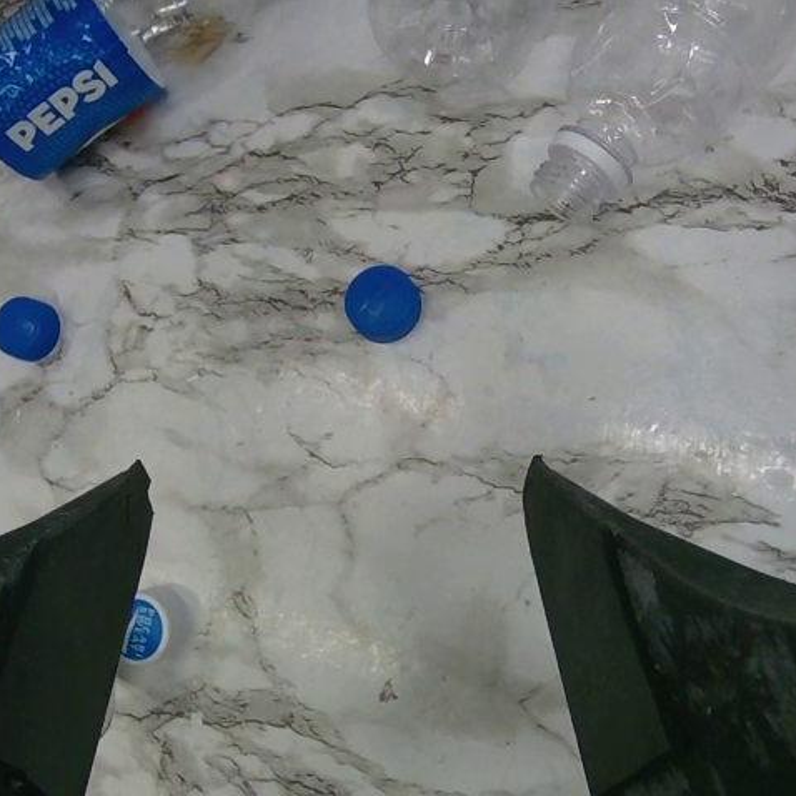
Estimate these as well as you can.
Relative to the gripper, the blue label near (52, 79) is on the left.
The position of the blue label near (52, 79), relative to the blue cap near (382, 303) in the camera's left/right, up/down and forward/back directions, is 140 mm to the left, 98 mm up and 15 mm forward.
